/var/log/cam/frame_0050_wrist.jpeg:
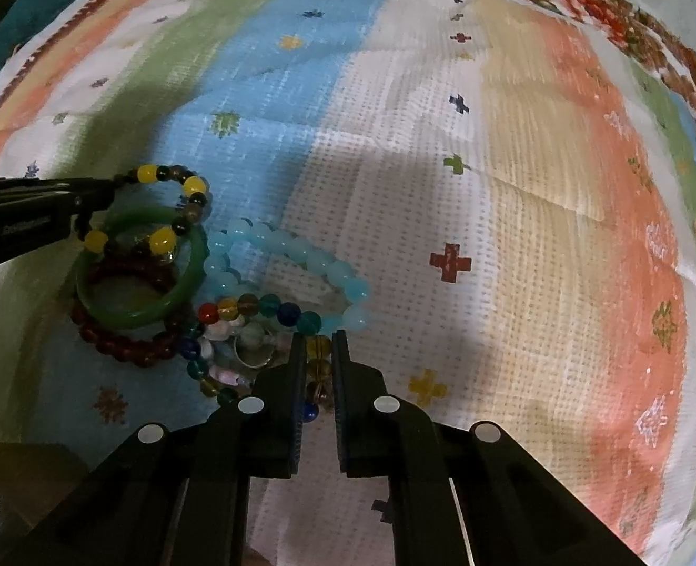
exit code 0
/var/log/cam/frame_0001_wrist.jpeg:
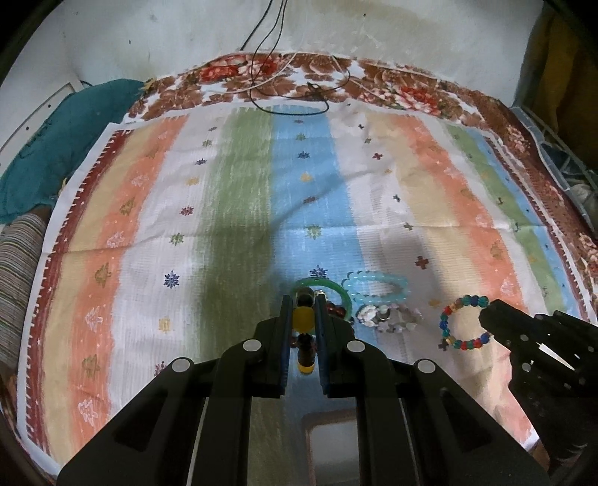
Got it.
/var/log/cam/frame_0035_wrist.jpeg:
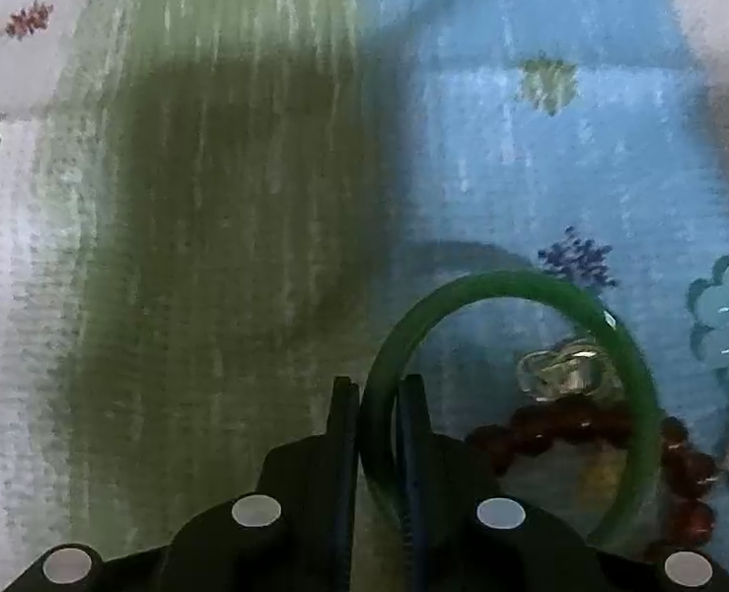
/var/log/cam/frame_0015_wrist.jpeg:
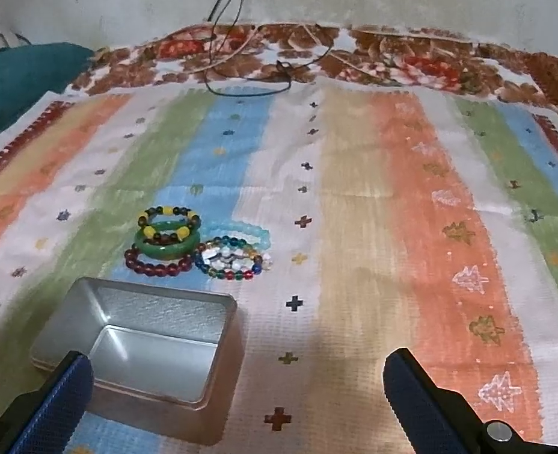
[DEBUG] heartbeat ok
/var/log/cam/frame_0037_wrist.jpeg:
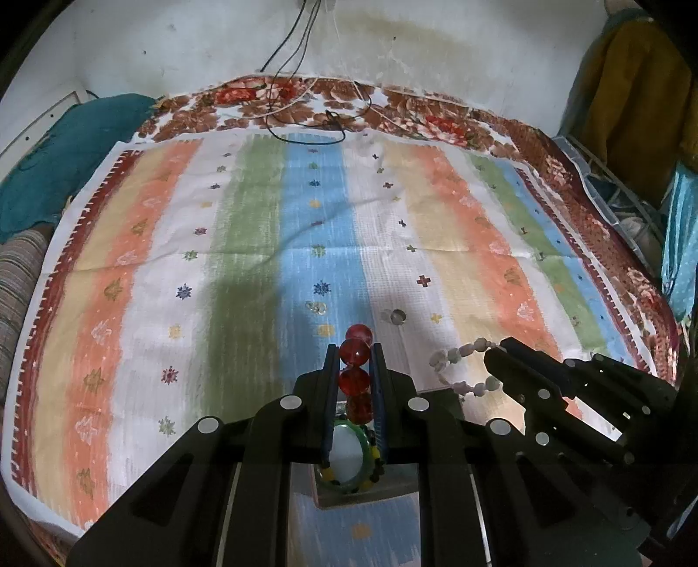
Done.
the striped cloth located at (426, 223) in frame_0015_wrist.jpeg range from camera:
0.411 m
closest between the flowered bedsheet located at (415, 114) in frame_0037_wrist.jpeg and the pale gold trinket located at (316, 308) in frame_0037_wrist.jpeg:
The pale gold trinket
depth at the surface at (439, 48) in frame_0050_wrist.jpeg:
0.208 m
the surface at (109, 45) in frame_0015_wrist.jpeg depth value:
1.022 m
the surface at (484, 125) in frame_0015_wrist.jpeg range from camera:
0.627 m
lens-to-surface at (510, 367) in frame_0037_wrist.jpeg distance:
0.127 m
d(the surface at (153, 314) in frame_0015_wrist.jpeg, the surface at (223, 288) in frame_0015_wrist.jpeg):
0.083 m
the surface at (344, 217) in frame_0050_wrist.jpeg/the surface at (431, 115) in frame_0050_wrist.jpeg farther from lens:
The surface at (431, 115) in frame_0050_wrist.jpeg
